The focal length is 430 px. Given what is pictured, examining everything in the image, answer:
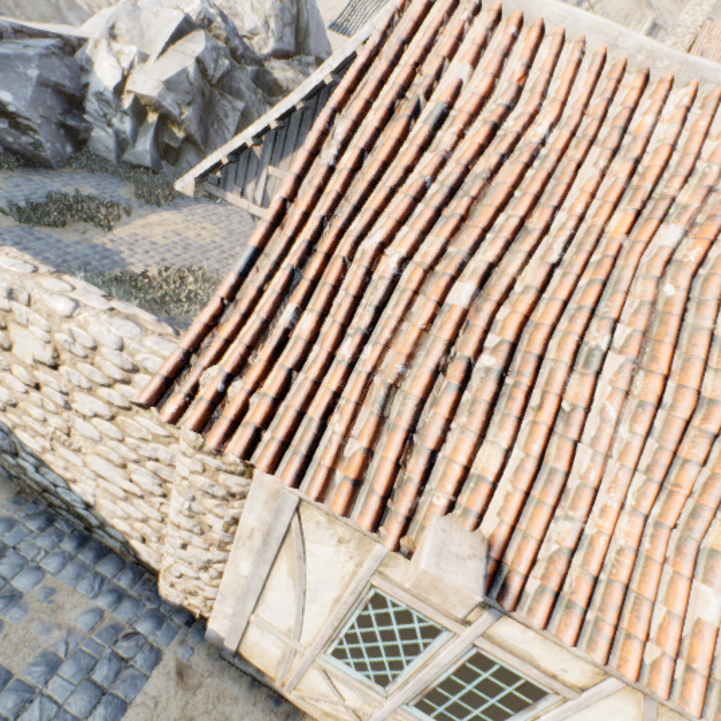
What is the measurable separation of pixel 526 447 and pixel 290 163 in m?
4.74

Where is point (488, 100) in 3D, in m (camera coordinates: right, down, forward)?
(1.01, -2.07, 3.46)

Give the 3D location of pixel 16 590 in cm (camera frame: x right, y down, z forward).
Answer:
(-347, 231, 421)

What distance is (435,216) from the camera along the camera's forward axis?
3.18m

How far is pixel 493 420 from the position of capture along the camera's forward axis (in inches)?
113

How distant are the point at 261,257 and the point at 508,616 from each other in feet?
9.47

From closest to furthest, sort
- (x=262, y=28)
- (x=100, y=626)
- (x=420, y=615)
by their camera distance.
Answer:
(x=420, y=615) < (x=100, y=626) < (x=262, y=28)

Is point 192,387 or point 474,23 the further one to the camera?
point 474,23

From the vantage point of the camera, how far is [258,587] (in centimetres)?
351

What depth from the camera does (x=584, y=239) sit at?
3164 millimetres

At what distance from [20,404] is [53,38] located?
14.6 m

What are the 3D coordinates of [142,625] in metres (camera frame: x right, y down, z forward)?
(-2.25, 2.73, 4.35)

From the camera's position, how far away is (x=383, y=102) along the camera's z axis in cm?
341

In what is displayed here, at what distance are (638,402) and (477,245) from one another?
4.93 feet

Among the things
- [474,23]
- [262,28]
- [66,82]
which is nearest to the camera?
[474,23]

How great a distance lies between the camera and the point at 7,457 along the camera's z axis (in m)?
4.77

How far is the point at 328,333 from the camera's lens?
2.95 m

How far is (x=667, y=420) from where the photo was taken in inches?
112

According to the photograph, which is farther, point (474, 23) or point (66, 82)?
point (66, 82)

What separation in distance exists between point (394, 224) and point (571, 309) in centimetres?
138

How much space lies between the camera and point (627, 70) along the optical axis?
11.7ft

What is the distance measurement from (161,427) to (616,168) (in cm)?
410

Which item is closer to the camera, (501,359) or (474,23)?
(501,359)
